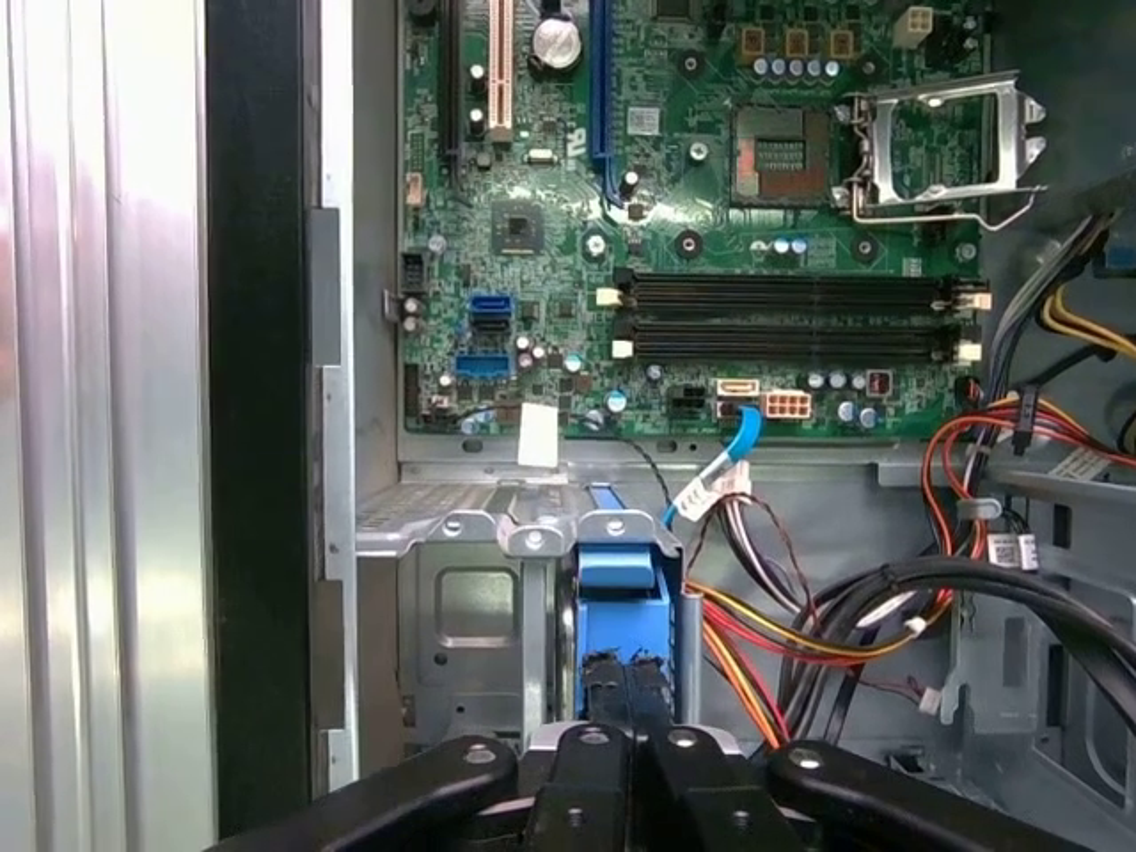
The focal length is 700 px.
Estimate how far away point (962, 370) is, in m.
0.301
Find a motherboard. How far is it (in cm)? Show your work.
Location: (641, 252)
Edges: (402, 220), (978, 220)
Size in pixels = 978 − 402 = 576 px
Real size ≈ 24.4 cm
Depth = focal length × real size / size in pixels = 700 × 24.4 / 576 = 29.7 cm
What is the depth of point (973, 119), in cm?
29.4
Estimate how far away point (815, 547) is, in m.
0.316
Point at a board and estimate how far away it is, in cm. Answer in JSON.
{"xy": [499, 222], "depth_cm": 29.3}
